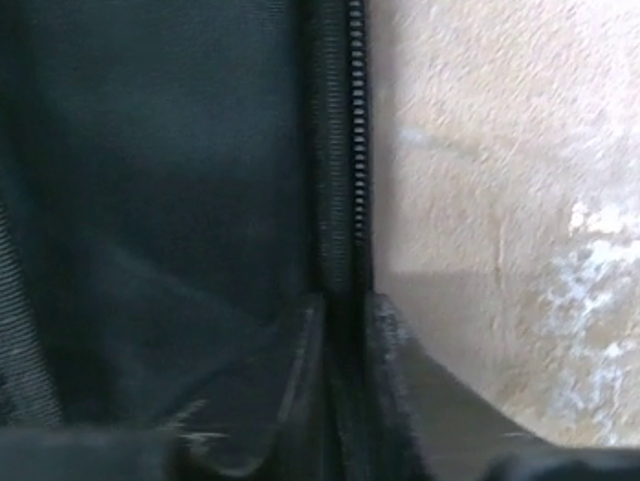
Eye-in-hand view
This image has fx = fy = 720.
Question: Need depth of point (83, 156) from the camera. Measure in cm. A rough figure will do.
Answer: ~15 cm.

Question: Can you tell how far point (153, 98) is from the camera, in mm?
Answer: ~140 mm.

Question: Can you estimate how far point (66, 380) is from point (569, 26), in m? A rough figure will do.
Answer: ~0.13 m.

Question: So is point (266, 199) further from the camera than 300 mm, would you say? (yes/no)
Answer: No.

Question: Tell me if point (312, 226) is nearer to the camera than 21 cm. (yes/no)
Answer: Yes.

